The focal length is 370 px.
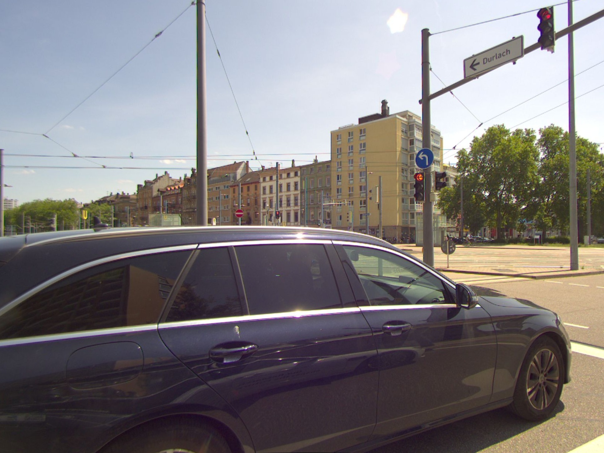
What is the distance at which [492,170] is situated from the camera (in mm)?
60917

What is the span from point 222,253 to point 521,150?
6669 centimetres

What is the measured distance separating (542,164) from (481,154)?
31.0 ft

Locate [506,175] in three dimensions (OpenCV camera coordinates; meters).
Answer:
(31.98, -7.68, 57.57)

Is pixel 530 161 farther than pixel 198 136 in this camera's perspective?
Yes

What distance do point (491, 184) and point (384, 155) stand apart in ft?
62.1

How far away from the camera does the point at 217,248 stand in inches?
76.7

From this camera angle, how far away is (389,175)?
68.7 meters

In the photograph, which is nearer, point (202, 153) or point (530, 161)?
point (202, 153)

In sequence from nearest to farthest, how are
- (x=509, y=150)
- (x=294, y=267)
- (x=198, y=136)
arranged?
(x=294, y=267), (x=198, y=136), (x=509, y=150)

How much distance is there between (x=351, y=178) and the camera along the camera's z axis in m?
74.6

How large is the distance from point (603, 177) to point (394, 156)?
3480 centimetres

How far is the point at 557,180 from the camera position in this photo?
6020cm

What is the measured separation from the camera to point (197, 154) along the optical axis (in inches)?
362

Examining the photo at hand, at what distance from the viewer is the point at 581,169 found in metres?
58.9

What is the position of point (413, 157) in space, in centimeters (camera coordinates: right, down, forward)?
(336, -198, 1111)

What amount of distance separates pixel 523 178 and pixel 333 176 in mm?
34720

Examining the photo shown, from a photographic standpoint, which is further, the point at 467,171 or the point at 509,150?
the point at 467,171

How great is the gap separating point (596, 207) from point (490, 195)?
17.5 meters

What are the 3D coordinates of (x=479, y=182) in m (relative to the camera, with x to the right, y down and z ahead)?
(31.11, -7.36, 64.39)

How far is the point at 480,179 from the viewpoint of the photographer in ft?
211

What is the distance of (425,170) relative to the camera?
74.1m

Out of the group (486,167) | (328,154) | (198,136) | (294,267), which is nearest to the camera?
(294,267)
